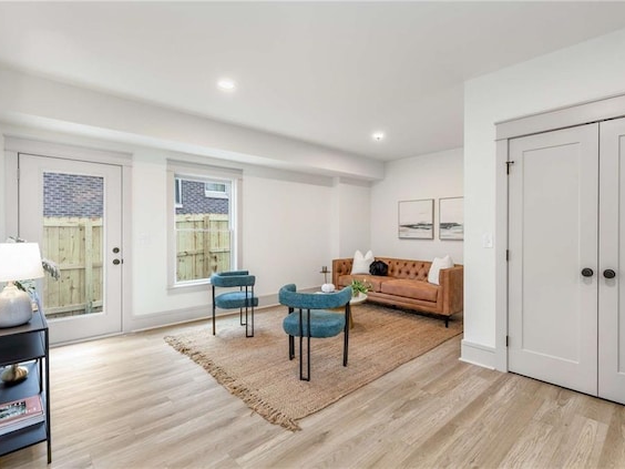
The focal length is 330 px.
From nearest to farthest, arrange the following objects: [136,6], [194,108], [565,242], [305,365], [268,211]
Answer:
[136,6], [565,242], [305,365], [194,108], [268,211]

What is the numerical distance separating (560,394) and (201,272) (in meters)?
4.37

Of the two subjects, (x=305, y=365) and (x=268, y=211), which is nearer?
(x=305, y=365)

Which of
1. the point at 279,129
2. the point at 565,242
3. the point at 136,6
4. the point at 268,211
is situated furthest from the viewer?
the point at 268,211

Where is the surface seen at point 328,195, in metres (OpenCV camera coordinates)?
(0.32, -0.75, 6.31)

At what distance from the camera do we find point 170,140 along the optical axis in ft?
12.6

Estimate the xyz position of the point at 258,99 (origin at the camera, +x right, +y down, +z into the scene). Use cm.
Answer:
(-56, -143, 346)

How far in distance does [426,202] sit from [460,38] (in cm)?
376

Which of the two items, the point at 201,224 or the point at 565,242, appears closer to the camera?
the point at 565,242

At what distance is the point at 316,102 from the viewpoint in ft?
11.7

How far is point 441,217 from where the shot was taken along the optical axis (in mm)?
5660

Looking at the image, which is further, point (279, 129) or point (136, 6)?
point (279, 129)

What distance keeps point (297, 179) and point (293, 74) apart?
2912 millimetres

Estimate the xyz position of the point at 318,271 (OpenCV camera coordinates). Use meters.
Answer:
(0.12, 0.69, 6.17)

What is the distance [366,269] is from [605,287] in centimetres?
378

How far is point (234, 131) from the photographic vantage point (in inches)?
171

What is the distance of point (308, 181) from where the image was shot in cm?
596

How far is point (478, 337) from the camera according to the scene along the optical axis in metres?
3.04

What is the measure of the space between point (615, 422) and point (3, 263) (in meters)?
3.81

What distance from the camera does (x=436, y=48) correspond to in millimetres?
2476

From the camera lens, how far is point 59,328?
3.73 m

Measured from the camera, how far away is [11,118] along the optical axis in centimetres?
313

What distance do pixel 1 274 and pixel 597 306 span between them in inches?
152
